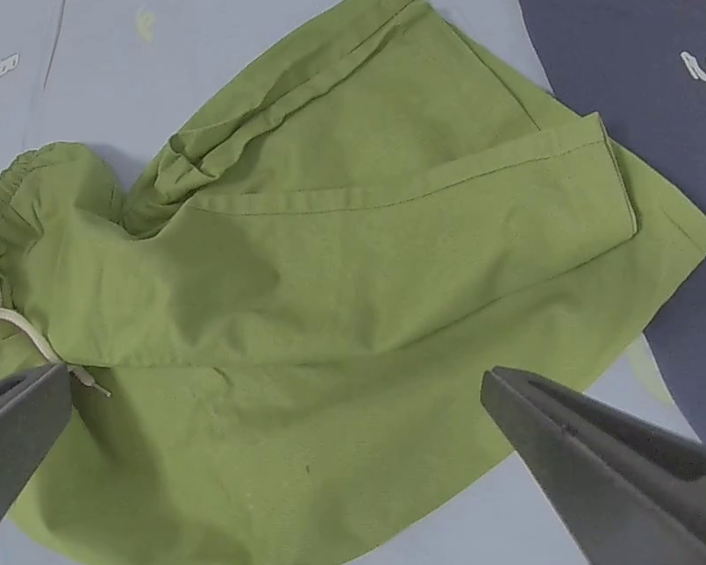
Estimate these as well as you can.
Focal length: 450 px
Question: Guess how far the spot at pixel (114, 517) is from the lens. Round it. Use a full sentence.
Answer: The spot at pixel (114, 517) appears at a camera distance of 23cm.

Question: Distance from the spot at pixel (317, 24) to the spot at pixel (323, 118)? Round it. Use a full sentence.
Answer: The distance of the spot at pixel (323, 118) from the spot at pixel (317, 24) is about 8cm.

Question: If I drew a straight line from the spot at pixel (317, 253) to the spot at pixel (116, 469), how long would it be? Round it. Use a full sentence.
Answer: The actual distance between the spot at pixel (317, 253) and the spot at pixel (116, 469) is close to 18cm.

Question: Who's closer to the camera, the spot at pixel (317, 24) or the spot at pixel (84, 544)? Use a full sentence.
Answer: Measured from the camera, the closer of the spot at pixel (317, 24) and the spot at pixel (84, 544) is the spot at pixel (84, 544).

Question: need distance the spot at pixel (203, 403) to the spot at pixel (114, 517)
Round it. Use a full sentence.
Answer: The estimated distance from the spot at pixel (114, 517) to the spot at pixel (203, 403) is 8cm.

